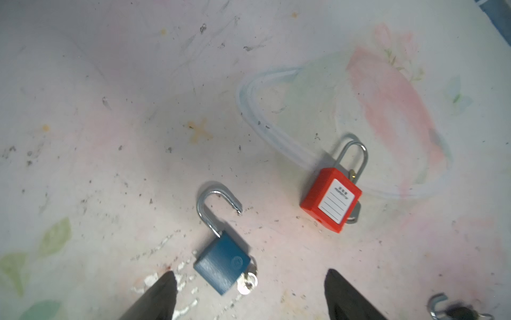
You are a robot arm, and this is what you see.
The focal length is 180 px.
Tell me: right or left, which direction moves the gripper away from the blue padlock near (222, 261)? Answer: Right.
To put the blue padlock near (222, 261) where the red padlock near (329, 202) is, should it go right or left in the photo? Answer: Right.
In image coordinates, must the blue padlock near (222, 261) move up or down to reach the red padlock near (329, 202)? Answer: Up.
